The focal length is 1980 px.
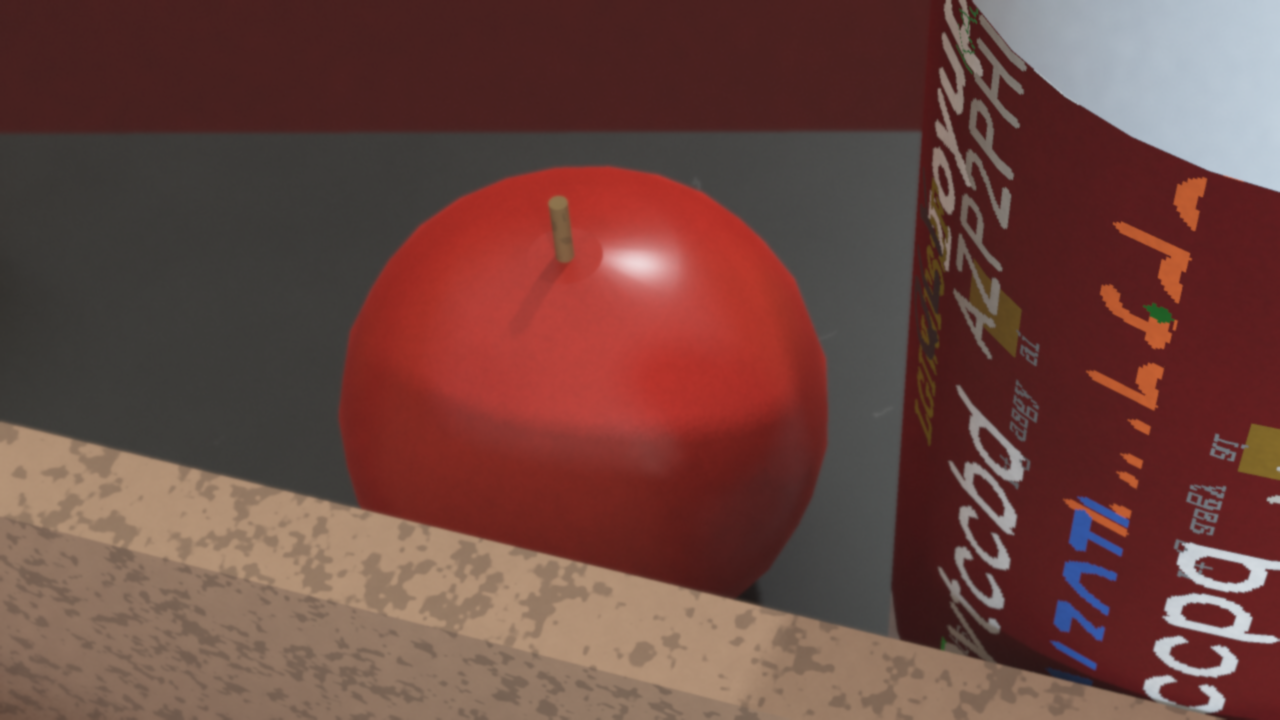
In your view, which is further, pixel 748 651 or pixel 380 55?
pixel 380 55

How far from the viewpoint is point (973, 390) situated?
0.642ft

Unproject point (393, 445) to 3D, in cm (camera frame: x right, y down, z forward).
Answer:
(-3.3, 1.1, 26.6)

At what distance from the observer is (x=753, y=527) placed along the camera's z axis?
269mm

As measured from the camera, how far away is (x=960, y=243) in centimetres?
18.6

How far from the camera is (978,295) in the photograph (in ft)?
0.610

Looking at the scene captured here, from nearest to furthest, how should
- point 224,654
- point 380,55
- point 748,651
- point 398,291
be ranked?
point 748,651 → point 224,654 → point 398,291 → point 380,55

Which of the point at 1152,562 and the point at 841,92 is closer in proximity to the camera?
the point at 1152,562

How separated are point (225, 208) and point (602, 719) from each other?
0.176 meters

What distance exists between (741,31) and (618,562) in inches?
18.28

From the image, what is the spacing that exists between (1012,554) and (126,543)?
0.100 metres

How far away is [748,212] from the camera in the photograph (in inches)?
14.09

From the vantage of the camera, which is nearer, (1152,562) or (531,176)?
(1152,562)

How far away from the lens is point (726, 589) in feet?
0.901

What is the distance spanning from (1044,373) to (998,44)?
3.4cm

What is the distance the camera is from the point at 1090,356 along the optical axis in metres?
0.175

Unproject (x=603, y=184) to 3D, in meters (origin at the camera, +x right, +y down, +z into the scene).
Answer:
(-0.005, -0.025, 0.277)

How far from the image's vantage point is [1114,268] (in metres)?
0.166

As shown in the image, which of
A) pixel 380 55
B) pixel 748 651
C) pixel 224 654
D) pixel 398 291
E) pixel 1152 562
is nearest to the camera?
pixel 1152 562

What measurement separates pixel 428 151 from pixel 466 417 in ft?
0.410

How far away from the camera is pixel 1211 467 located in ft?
0.579

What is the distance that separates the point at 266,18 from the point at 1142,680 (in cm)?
55.9

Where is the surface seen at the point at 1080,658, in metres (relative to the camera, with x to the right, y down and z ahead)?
(0.047, 0.032, 0.209)
